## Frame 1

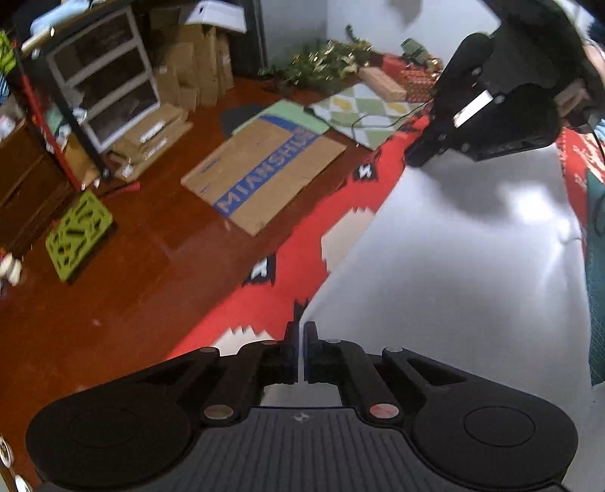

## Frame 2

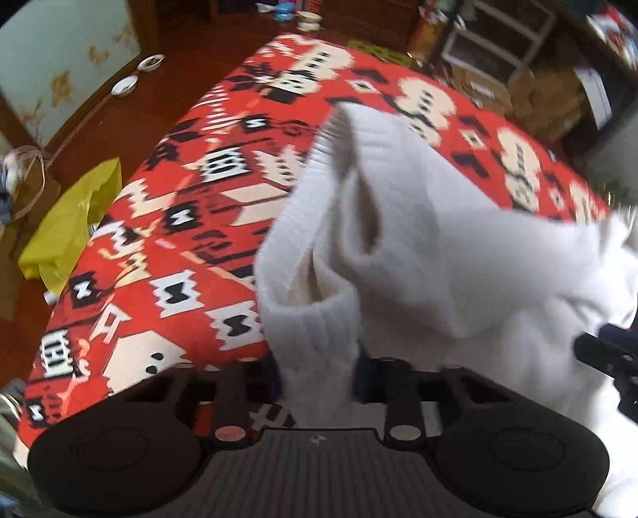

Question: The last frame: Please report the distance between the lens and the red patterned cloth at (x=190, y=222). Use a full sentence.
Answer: The distance from the camera to the red patterned cloth at (x=190, y=222) comes out to 7.4 in.

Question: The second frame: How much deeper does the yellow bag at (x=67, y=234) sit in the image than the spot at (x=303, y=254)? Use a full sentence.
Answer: How much farther the yellow bag at (x=67, y=234) is than the spot at (x=303, y=254) from the camera: 13.2 in.

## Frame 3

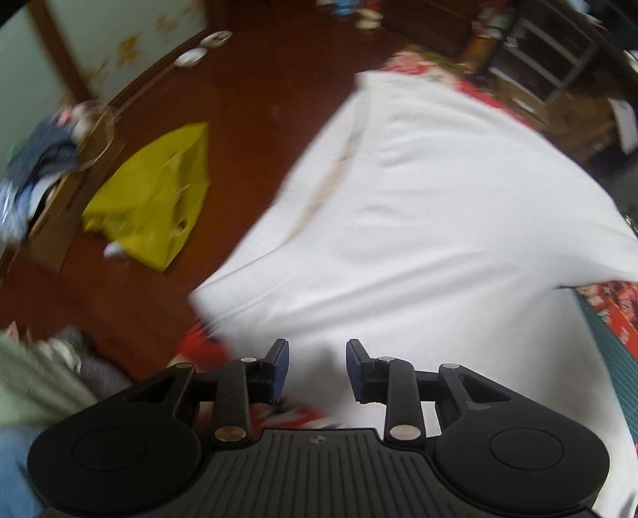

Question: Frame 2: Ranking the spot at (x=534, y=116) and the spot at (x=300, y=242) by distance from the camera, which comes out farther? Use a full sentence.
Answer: Ranking the spot at (x=534, y=116) and the spot at (x=300, y=242) by depth, the farther comes out as the spot at (x=534, y=116).

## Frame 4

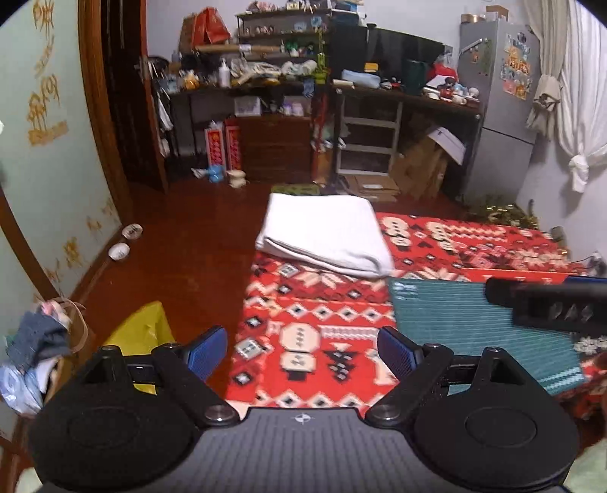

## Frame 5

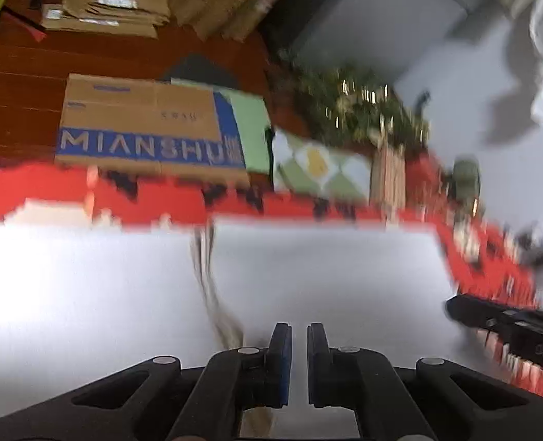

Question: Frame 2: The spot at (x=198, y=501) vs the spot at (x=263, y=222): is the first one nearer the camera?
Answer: yes

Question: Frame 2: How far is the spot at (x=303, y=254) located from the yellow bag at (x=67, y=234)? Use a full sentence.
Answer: Taking depth into account, the spot at (x=303, y=254) and the yellow bag at (x=67, y=234) are 26.0 in apart.

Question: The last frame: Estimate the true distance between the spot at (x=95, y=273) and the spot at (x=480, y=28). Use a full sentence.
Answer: The straight-line distance between the spot at (x=95, y=273) and the spot at (x=480, y=28) is 65.7 in.

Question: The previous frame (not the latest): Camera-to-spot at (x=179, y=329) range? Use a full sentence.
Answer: The estimated depth of the spot at (x=179, y=329) from the camera is 40.0 in.

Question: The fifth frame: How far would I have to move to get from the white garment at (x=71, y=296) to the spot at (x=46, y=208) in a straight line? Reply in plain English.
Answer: Straight-line distance, the white garment at (x=71, y=296) to the spot at (x=46, y=208): 1.9 in.

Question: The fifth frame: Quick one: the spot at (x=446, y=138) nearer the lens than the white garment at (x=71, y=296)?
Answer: no

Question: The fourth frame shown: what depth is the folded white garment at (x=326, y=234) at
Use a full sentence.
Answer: In camera coordinates, the folded white garment at (x=326, y=234) has a depth of 23.2 in.

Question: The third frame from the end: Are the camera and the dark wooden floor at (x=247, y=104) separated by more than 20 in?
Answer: yes

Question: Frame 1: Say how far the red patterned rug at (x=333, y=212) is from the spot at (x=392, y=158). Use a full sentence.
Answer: In the real scene, the red patterned rug at (x=333, y=212) and the spot at (x=392, y=158) are separated by 3.6 in, point to point.

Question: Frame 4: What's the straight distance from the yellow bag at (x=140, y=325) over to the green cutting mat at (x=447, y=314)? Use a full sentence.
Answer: The segment joining the yellow bag at (x=140, y=325) and the green cutting mat at (x=447, y=314) has a length of 34.4 in.

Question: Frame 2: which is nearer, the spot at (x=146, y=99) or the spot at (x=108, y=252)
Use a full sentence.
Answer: Of the spot at (x=146, y=99) and the spot at (x=108, y=252), the lower depth value goes to the spot at (x=108, y=252).

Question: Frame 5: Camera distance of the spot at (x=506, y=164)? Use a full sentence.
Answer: The spot at (x=506, y=164) sits 48.2 in from the camera.

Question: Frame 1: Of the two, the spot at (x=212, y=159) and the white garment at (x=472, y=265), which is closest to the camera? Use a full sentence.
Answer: Looking at the spot at (x=212, y=159) and the white garment at (x=472, y=265), what sits nearer the lens is the white garment at (x=472, y=265).

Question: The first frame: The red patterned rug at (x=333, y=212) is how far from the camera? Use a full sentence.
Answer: The red patterned rug at (x=333, y=212) has a depth from the camera of 8.5 in.

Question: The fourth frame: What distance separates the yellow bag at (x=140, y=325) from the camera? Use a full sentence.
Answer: The estimated depth of the yellow bag at (x=140, y=325) from the camera is 31.4 in.

